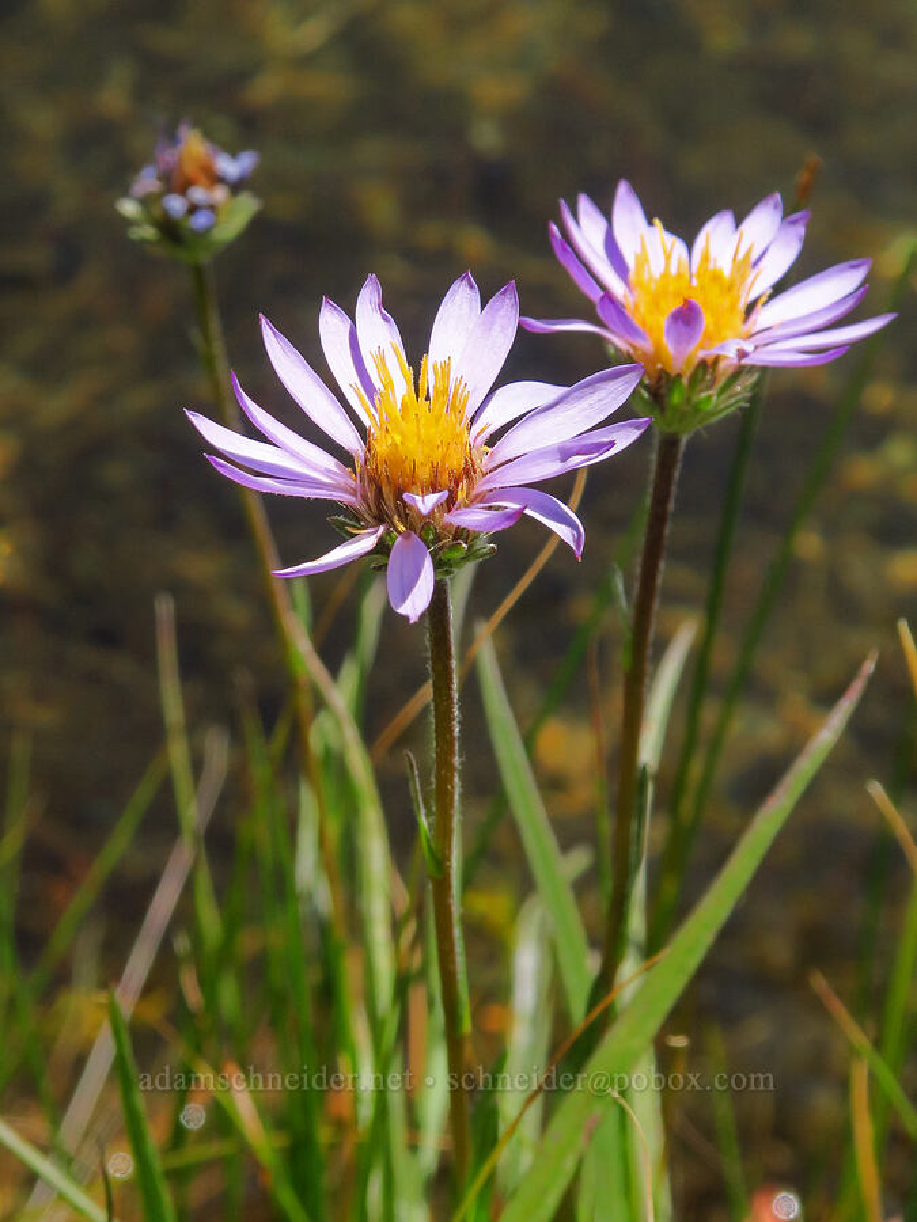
distance the flower stem near (448, 872) to the green leaf near (535, 834)	4 centimeters.
the green grass blade near (704, 667) depth (from camera)	21 centimeters.
distance the green grass blade near (704, 667) to the purple aster flower near (425, 436)	6 centimeters.
point-to-point distance the thin green stalk near (277, 589)–the surface at (780, 661)	10 centimeters.
the flower stem near (448, 872) distance from lens	16 centimeters.
